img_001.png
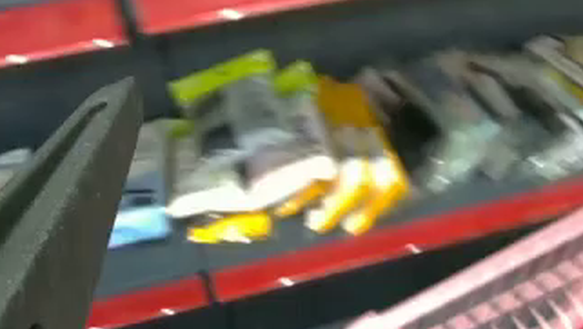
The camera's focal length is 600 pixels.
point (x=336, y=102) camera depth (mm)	883
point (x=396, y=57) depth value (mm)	948
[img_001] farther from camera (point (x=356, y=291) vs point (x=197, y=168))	point (x=356, y=291)
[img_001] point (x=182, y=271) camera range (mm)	786
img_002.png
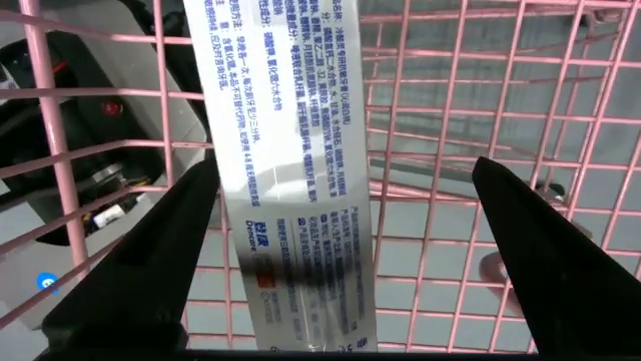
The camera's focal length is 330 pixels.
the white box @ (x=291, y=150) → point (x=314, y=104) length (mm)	13
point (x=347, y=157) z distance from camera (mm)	88
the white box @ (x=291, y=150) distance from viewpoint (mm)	86
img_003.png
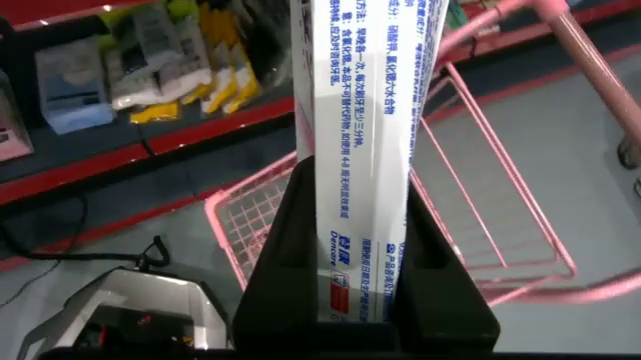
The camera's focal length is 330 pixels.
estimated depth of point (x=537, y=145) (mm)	1349
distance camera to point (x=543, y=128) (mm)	1360
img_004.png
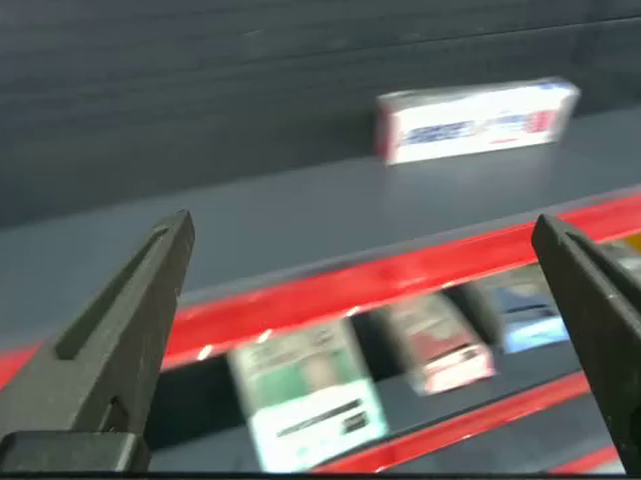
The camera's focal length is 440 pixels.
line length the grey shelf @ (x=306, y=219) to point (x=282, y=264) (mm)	61
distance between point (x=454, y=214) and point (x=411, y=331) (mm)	392
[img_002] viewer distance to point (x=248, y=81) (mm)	81
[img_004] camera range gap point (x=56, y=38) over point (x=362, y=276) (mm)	126
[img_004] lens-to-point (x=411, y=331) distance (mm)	738
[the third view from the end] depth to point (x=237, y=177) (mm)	88
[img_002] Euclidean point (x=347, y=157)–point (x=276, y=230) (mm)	28
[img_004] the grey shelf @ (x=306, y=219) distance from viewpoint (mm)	399
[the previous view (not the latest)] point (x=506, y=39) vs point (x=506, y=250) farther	point (x=506, y=250)
